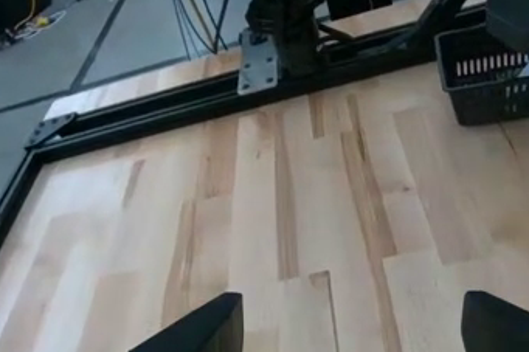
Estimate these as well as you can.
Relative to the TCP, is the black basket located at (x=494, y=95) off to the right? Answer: yes
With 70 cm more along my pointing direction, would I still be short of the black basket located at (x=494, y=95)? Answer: no
